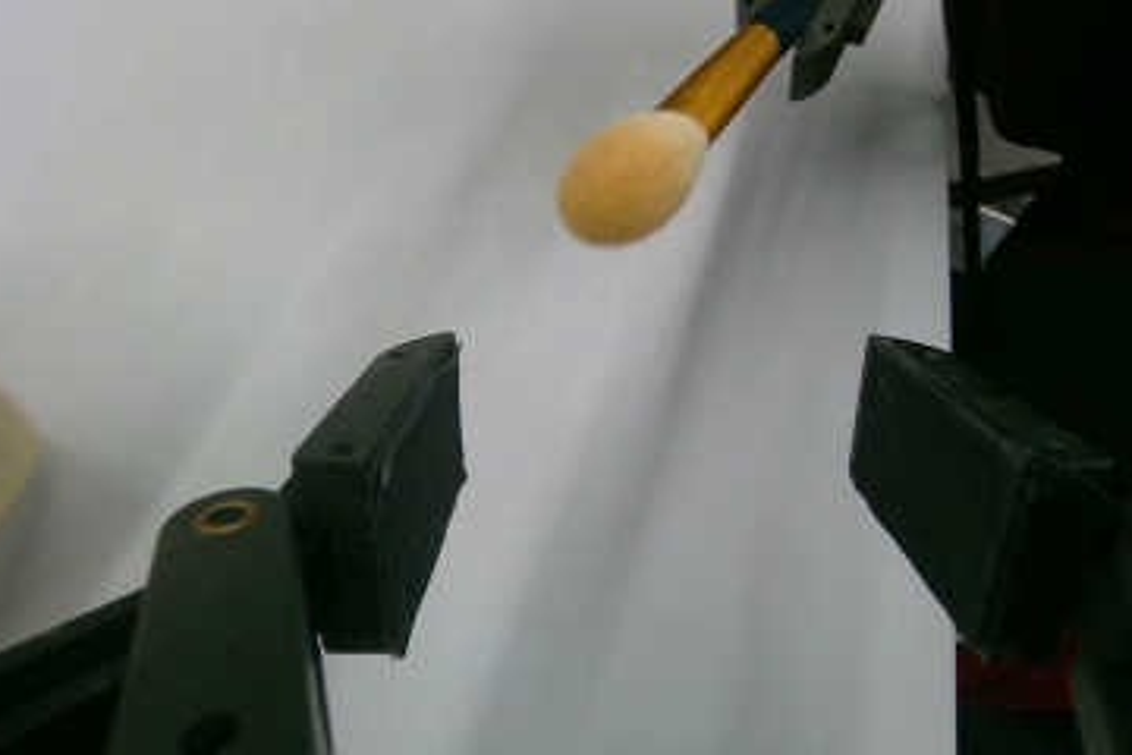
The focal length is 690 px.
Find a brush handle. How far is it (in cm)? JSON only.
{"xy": [715, 92], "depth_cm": 15.1}
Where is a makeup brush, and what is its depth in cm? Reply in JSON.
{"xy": [633, 165], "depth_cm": 12.9}
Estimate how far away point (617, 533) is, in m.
0.228
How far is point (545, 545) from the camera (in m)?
0.220
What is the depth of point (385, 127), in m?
0.282
